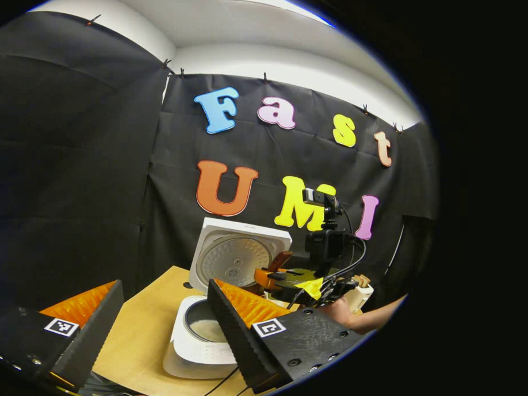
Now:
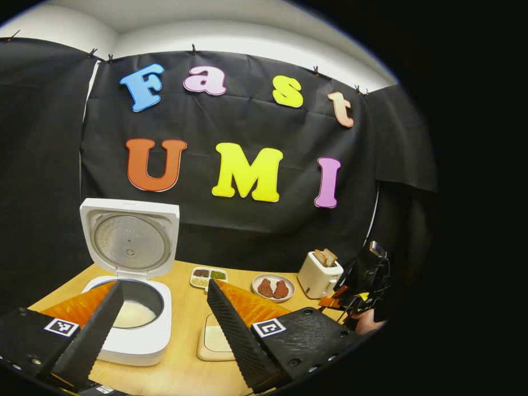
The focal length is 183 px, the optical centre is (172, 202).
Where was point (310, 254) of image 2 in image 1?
[350, 278]
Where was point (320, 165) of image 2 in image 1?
[363, 202]
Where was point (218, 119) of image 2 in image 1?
[286, 152]
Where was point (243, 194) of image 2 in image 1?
[300, 224]
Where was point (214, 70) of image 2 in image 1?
[284, 103]
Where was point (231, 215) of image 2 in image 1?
hidden
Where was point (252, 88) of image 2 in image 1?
[316, 126]
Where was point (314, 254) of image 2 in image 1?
[353, 278]
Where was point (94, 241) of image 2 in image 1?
[201, 260]
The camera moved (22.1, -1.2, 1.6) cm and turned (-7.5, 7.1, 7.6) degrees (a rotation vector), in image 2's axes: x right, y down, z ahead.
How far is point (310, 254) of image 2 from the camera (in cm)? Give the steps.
In image 1: (350, 278)
Lens distortion: too large to triangulate
Estimated depth ≈ 54.7 cm
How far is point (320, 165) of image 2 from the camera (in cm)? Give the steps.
In image 1: (363, 202)
Lens distortion: too large to triangulate
Estimated depth ≈ 68.4 cm
